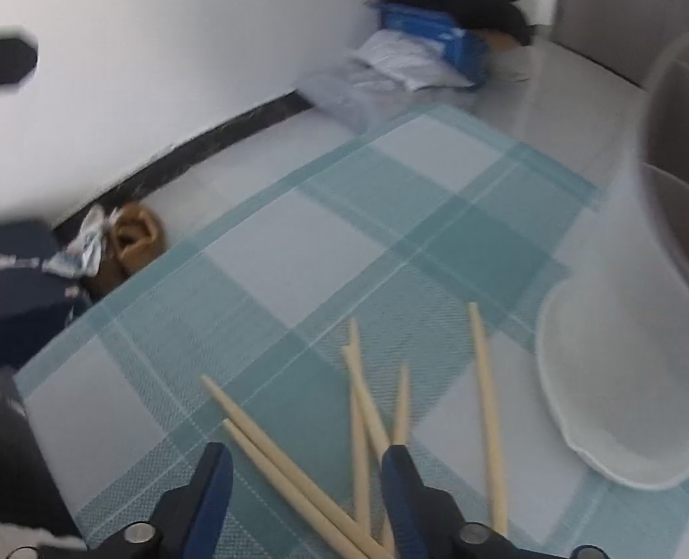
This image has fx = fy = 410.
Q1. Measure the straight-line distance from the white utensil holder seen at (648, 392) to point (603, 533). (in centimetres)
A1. 6.4 centimetres

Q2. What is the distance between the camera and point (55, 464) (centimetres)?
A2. 13.1 centimetres

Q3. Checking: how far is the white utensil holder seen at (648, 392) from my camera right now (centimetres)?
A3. 10.5 centimetres

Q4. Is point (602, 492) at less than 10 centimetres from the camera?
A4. no

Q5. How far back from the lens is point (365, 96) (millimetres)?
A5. 955 millimetres

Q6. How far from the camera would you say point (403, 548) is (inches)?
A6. 3.1 inches

